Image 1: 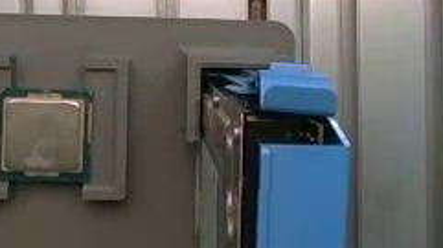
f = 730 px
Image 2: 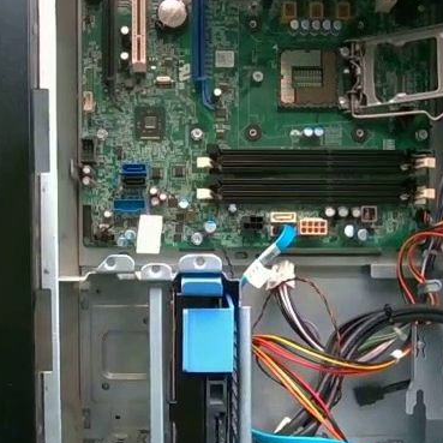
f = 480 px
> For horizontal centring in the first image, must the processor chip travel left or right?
Right
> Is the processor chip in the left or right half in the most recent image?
Right
